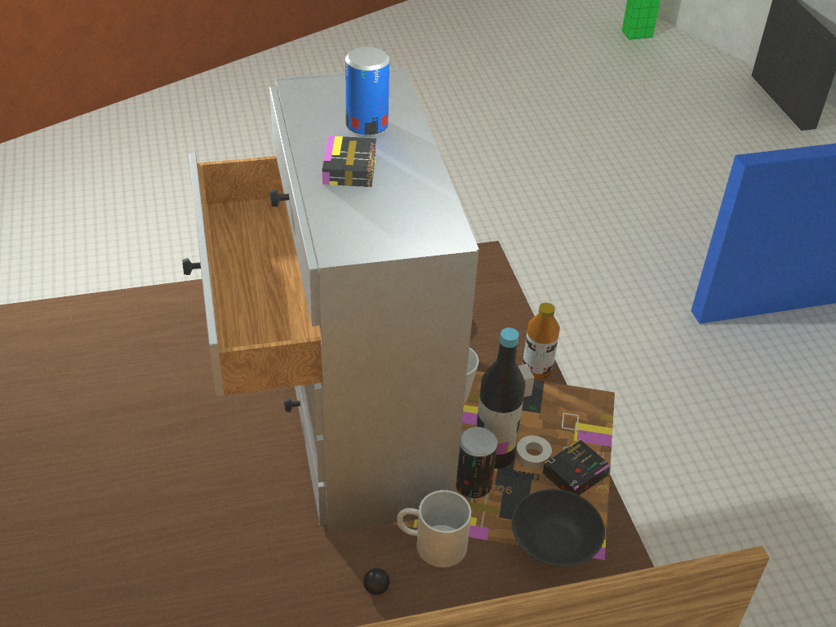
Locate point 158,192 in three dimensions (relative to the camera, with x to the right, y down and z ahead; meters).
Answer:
(-0.855, -0.400, 3.545)

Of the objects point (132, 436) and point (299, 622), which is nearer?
point (299, 622)

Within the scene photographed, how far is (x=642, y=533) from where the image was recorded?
2607mm

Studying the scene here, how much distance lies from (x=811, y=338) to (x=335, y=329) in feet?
6.78

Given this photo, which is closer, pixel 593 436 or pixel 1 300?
pixel 593 436

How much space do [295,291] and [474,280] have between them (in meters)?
0.36

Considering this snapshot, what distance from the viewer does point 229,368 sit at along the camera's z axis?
1.53 m

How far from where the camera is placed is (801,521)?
2652 mm

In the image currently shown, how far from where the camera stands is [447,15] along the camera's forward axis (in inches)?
178.23

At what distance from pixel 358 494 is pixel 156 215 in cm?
194.0

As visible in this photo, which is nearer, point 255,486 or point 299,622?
point 299,622

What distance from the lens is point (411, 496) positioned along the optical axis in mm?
1806

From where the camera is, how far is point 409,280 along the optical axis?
58.09 inches

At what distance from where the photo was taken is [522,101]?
4.05 metres

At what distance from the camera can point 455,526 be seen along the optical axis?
1831 mm

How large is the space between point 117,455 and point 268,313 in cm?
46.2

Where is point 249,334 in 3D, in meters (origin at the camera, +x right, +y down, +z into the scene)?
(-0.260, 0.032, 1.659)

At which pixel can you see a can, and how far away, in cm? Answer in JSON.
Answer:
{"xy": [476, 462], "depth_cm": 182.0}
